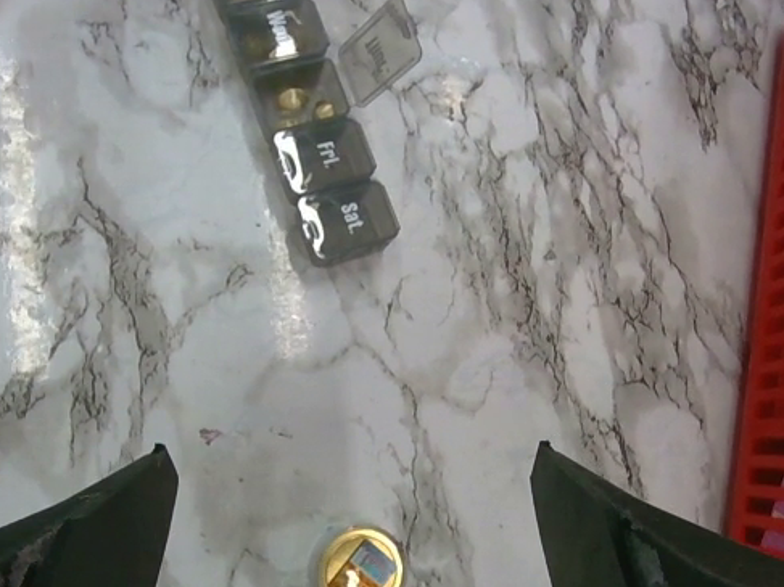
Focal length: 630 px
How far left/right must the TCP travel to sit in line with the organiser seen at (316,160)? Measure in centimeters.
Just about 1.8 centimeters left.

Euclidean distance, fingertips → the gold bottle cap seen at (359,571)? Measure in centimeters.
That's about 12.3 centimeters.

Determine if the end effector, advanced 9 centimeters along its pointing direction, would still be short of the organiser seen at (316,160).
Yes

